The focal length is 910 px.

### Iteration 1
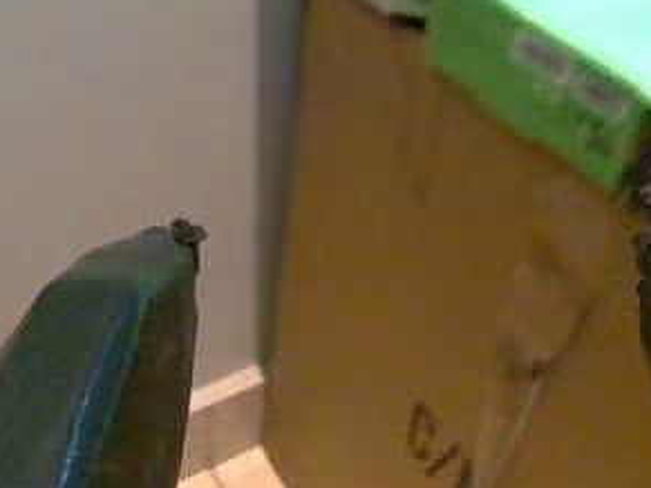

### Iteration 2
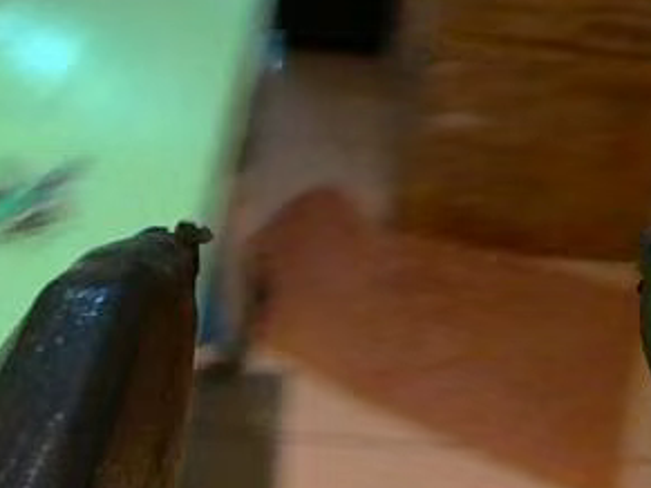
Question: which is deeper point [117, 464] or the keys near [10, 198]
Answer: The keys near [10, 198].

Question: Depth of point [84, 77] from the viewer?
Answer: About 475 millimetres.

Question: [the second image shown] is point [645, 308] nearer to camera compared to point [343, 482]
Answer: Yes.

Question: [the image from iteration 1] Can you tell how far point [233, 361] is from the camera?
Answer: About 863 millimetres.

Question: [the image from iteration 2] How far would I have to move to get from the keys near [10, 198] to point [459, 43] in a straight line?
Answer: About 681 millimetres.

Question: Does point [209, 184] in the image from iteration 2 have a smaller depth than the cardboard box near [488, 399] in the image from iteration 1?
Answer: Yes.

